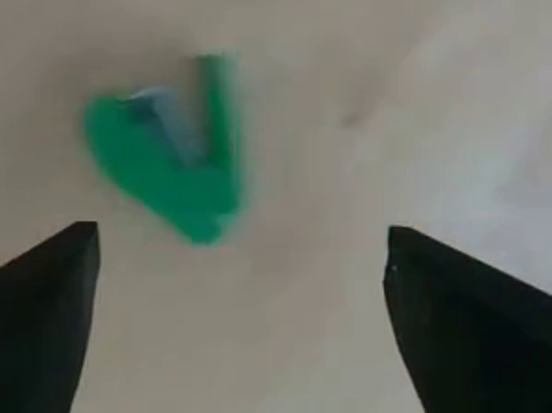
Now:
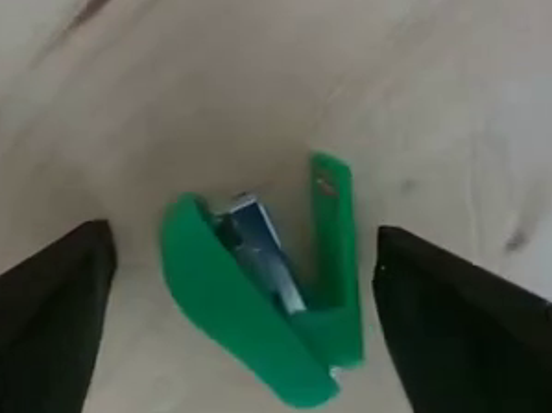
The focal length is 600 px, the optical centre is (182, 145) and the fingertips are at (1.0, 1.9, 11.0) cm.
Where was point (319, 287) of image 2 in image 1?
[206, 150]
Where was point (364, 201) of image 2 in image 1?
[234, 87]
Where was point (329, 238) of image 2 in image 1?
[214, 117]
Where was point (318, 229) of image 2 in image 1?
[201, 106]
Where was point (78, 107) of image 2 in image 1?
[4, 23]
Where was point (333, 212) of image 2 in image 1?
[214, 96]
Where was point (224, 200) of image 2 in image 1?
[129, 88]
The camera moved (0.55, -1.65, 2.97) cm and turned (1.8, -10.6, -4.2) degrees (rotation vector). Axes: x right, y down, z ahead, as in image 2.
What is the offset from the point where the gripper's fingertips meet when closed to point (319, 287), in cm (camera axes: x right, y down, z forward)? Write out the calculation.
Match in image 1: (206, 150)
Lens distortion: small
Corrected for the turn = (206, 150) rotated by (-1.8, 10.6, 4.2) degrees = (318, 175)
Shift in y = 175 - 287 = -112 px
Pixels from centre = 175 - 145 = 30 px
Depth = (focal length * move down - pixels from centre * move ahead) / shift = (600 * (-1.65) - 30 * 2.97) / (-112) = (-990 - 89.1) / (-112) = -1079.1 / (-112) = 9.6 cm
Right of the camera = (x - centre x) * depth / focal length = (319 - 182) * 9.6 / 600 = 2.2 cm
Down from the camera = (y - centre y) * depth / focal length = (287 - 145) * 9.6 / 600 = 2.3 cm
From the fingertips = (right, down, depth) - fingertips = (2.2, 2.3, 9.6) - (1.0, 1.9, 11.0) = (1.2, 0.4, -1.4) cm
Is that point where the fingertips would close? yes
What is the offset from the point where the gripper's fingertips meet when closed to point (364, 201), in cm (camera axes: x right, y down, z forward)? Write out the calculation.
Match in image 1: (234, 87)
Lens distortion: small
Corrected for the turn = (234, 87) rotated by (-1.8, 10.6, 4.2) degrees = (352, 113)
Shift in y = 113 - 201 = -88 px
Pixels from centre = 113 - 145 = -32 px
Depth = (focal length * move down - pixels from centre * move ahead) / shift = (600 * (-1.65) - (-32) * 2.97) / (-88) = (-990 - (-95.04)) / (-88) = -894.96 / (-88) = 10.2 cm
Right of the camera = (x - centre x) * depth / focal length = (364 - 182) * 10.2 / 600 = 3.1 cm
Down from the camera = (y - centre y) * depth / focal length = (201 - 145) * 10.2 / 600 = 1.0 cm
From the fingertips = (right, down, depth) - fingertips = (3.1, 1.0, 10.2) - (1.0, 1.9, 11.0) = (2.1, -0.9, -0.8) cm
Is that point where the fingertips would close? maybe
